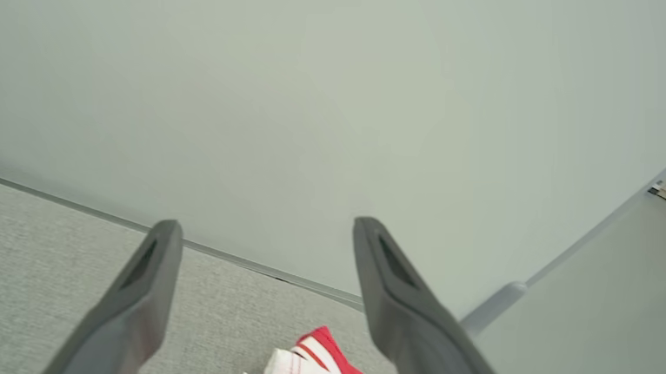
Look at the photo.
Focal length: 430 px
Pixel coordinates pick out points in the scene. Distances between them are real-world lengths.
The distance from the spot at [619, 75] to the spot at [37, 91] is 76 cm.
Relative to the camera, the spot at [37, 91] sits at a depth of 51 cm.
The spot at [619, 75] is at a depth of 63 cm.
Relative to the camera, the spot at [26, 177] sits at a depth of 58 cm.
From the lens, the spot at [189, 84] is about 53 cm away.
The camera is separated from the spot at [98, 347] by 7 cm.
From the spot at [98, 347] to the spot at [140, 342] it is 1 cm.
